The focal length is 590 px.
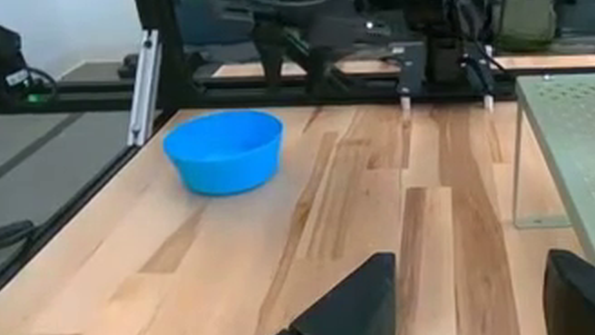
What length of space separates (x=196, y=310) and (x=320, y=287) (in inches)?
3.62

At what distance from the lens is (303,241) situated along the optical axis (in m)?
0.519

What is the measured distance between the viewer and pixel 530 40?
10.972ft

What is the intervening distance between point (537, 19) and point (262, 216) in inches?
126.16

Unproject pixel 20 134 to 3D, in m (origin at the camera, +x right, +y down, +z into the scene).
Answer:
(-1.295, -0.154, 3.159)

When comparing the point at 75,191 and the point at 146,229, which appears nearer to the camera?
the point at 146,229

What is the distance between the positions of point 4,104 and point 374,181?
1.893 feet

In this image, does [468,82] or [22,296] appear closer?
[22,296]

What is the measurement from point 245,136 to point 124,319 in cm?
26.5

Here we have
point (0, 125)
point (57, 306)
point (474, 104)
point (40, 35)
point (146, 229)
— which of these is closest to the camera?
point (57, 306)

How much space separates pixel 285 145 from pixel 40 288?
0.290 m

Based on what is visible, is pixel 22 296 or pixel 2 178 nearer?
pixel 22 296

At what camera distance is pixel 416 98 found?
2.494 ft

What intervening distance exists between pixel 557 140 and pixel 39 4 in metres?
3.679

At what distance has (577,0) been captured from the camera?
3.463 meters

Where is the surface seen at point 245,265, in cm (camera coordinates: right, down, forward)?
(-3.9, 8.1, 50.2)

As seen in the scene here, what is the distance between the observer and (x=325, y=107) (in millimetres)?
789

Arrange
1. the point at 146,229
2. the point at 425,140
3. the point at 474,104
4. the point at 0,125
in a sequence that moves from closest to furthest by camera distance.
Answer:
the point at 146,229
the point at 425,140
the point at 474,104
the point at 0,125

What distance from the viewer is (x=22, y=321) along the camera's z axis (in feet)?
1.577

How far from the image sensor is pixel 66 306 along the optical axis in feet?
1.601

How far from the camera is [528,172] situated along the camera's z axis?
1.857 ft

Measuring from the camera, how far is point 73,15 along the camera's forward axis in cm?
372.8

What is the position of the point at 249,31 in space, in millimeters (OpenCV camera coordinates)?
(-41, -125, 565)
